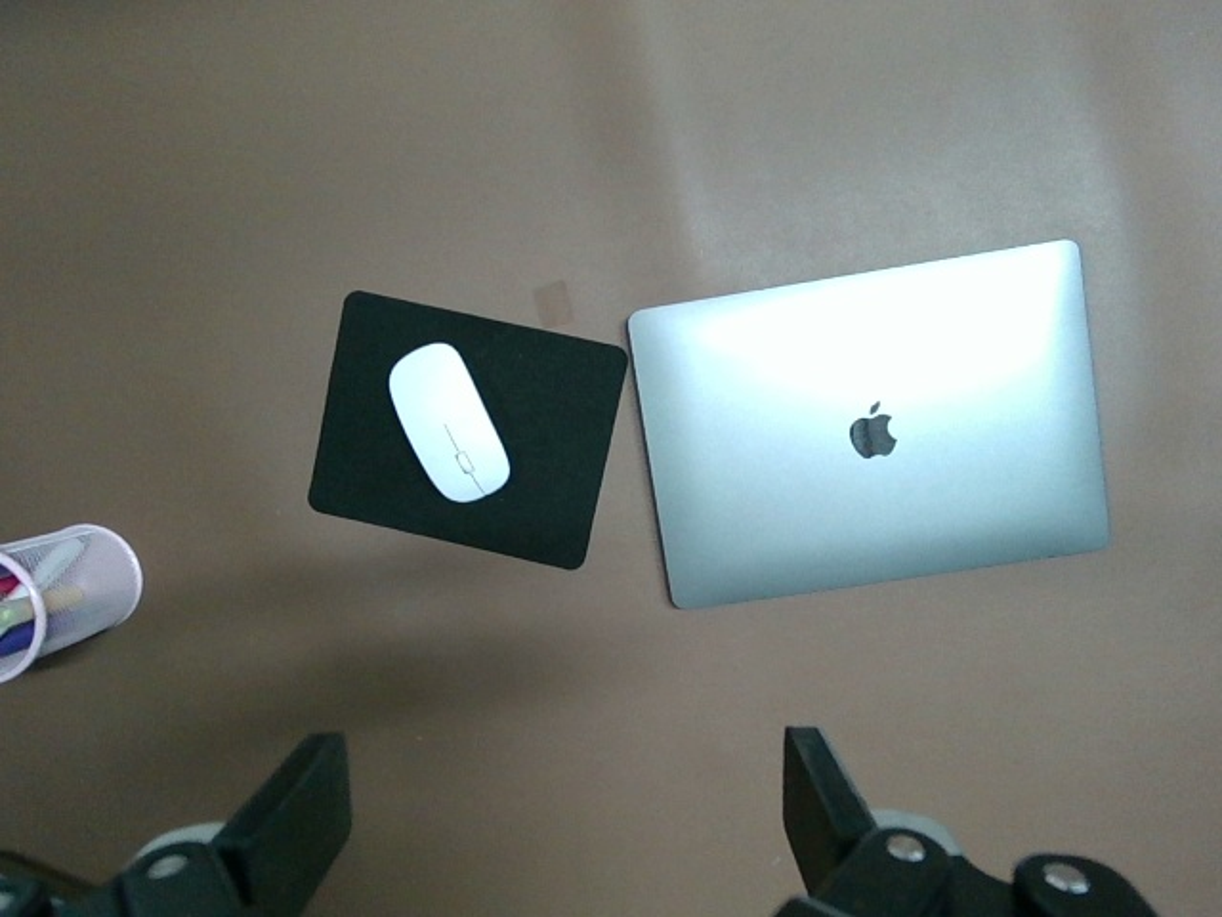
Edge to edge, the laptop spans twenty-one centimetres.
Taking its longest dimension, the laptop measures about thirty centimetres.
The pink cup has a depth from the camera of forty-nine centimetres.
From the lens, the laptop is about fifty centimetres away.
